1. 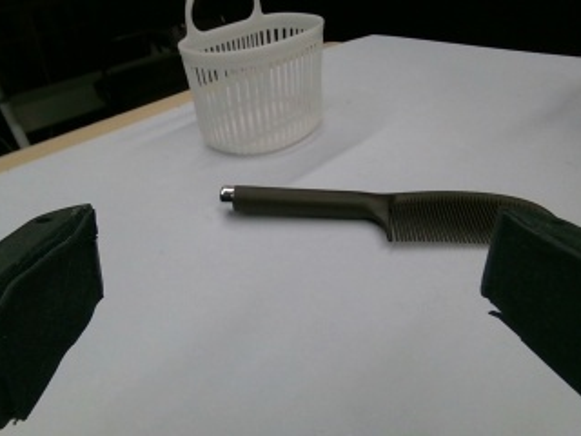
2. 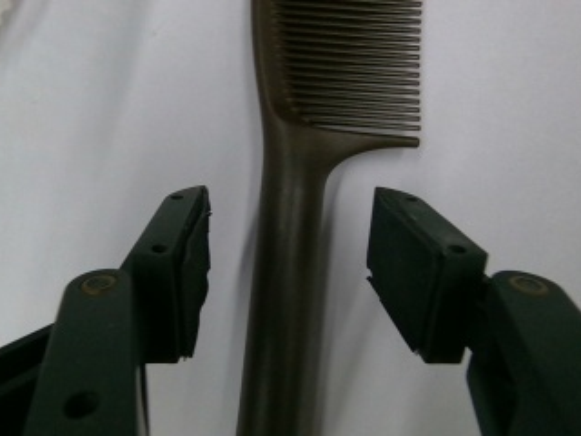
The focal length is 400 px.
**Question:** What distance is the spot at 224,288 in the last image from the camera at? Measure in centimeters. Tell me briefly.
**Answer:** Around 12.7 cm.

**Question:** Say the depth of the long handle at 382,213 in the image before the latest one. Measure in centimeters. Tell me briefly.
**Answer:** Around 26.4 cm.

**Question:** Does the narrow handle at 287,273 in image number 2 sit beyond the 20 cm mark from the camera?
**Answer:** no

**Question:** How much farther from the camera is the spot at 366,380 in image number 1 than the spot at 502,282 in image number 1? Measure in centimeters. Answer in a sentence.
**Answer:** That's about 8.9 cm.

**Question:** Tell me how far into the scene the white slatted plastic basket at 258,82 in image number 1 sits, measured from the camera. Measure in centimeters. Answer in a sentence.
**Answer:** The depth is 31.5 cm.

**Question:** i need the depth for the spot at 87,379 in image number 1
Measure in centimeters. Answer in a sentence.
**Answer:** I'd say 18.1 cm.

